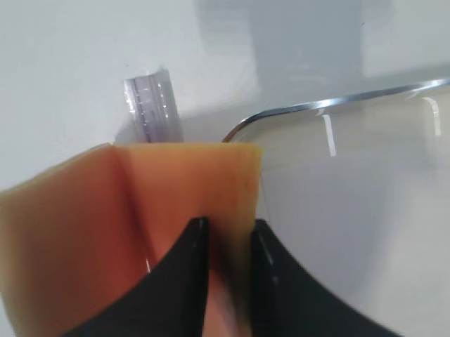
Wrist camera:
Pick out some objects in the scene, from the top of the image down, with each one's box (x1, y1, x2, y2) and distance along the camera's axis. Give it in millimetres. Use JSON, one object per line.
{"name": "clear plastic tube", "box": [124, 69, 183, 143], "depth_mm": 166}
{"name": "clear tray with metallic rim", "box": [224, 80, 450, 337], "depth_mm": 176}

